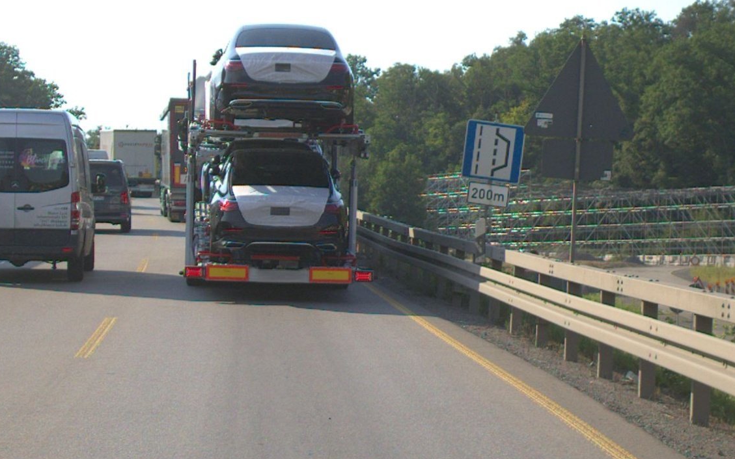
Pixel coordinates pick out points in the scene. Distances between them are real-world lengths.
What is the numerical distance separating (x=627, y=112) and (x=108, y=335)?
593cm

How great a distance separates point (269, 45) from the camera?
29425 mm

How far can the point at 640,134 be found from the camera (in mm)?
23675

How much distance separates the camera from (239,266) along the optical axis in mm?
29271

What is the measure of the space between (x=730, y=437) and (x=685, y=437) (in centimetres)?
47

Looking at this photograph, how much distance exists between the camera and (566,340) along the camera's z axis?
931 inches

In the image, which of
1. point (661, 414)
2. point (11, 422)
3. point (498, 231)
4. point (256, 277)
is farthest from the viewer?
point (256, 277)

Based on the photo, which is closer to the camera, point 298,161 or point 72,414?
point 72,414

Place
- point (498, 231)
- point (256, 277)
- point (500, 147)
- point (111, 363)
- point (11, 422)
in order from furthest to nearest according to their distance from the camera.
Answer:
point (500, 147) → point (256, 277) → point (498, 231) → point (111, 363) → point (11, 422)

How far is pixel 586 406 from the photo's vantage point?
1637 cm

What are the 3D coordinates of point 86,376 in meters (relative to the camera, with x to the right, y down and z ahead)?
(-2.27, 1.18, 17.96)

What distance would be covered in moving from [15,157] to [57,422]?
60.4 feet

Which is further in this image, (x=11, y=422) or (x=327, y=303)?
(x=327, y=303)

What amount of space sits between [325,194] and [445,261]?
13.3 ft

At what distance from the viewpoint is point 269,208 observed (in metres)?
29.2

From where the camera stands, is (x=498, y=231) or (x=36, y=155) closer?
(x=498, y=231)

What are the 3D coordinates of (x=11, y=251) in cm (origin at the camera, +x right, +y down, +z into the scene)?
(-524, 32, 3266)

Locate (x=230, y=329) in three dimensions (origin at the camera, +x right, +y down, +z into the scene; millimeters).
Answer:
(-1476, 1081, 24075)

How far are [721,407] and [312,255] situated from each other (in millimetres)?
15624

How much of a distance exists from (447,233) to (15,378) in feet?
59.8

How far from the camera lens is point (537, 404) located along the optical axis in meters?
16.4

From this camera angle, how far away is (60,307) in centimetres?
2734

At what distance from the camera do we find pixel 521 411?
15943 millimetres
